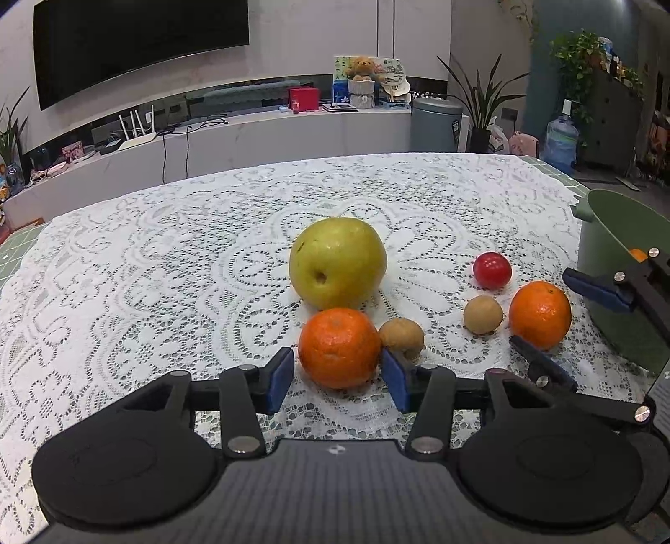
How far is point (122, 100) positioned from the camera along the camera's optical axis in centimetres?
114.0

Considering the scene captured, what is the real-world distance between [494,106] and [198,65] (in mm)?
1667

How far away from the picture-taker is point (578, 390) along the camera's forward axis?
0.491 ft

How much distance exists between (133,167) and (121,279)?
1316 mm

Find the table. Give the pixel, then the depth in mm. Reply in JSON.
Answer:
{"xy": [167, 260], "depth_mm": 260}

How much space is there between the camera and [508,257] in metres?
0.258

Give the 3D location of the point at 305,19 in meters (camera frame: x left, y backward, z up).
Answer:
(0.164, -1.179, 1.331)

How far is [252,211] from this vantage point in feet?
1.068

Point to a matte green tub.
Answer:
[619, 260]

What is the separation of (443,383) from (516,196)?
389 millimetres

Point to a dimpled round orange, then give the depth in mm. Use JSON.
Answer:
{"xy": [337, 347], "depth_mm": 147}

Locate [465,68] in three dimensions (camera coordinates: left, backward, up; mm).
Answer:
(-807, -1521, 1329)

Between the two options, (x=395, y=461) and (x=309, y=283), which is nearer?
(x=395, y=461)

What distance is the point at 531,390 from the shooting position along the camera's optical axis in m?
0.075

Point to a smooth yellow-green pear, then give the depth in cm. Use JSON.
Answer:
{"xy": [337, 261], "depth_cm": 17.6}

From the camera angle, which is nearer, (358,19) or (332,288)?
(332,288)

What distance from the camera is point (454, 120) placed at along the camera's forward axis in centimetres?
125.5

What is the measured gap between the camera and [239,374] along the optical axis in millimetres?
98

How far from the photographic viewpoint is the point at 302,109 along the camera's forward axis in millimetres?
1380

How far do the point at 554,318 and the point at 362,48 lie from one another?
1.756 m
